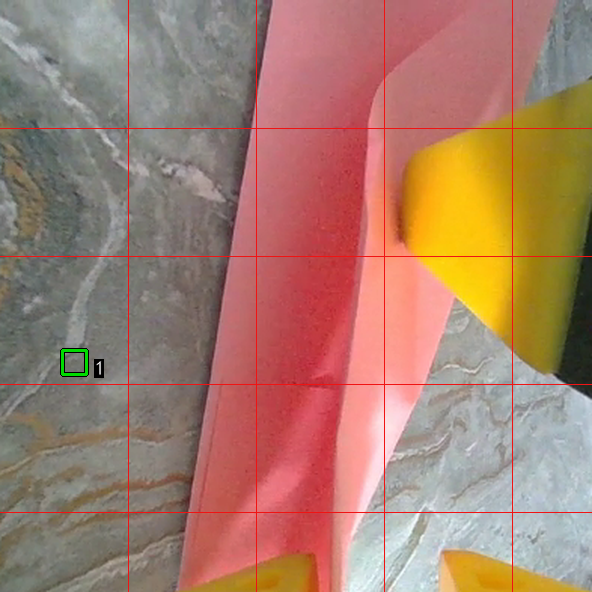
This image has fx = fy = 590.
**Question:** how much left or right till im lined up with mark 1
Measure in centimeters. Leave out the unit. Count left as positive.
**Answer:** +3.8

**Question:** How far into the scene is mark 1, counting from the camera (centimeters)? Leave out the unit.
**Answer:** 7.4

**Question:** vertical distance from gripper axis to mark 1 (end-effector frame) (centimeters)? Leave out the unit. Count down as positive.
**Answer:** -4.0

